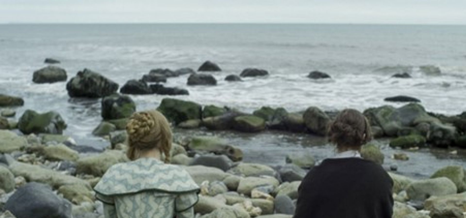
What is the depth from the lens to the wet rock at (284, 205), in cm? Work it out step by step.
Opposite edges: (274, 205), (295, 205)
True span across the view ≈ 31.1 cm
Apparent span = 295 − 274 = 21 px
Focal length ≈ 660 px
Depth = focal length × true span / apparent span = 660 × 31.1 / 21 = 977.4 cm
